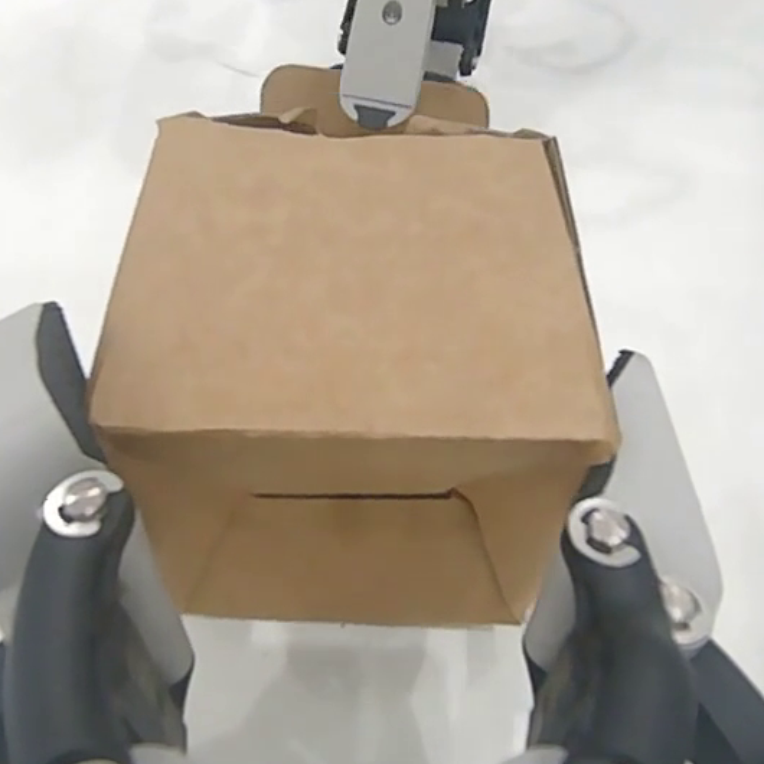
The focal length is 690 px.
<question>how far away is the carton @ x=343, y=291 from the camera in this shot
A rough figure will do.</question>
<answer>0.12 metres</answer>
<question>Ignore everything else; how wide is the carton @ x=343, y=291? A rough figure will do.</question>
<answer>0.08 metres</answer>
